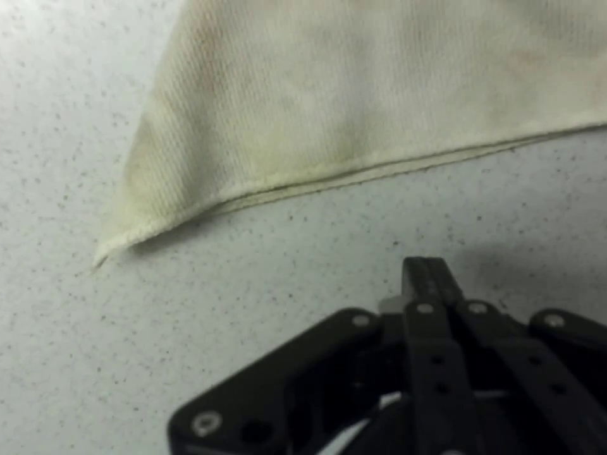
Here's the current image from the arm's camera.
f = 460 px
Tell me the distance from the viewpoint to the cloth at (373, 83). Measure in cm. Around 18.5 cm
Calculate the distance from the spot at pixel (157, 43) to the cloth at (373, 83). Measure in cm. Around 9.1 cm
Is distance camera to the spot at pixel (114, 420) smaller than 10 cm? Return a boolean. False
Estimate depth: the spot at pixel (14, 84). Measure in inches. Around 8.2 in
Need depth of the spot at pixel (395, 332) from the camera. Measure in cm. Around 12.4 cm
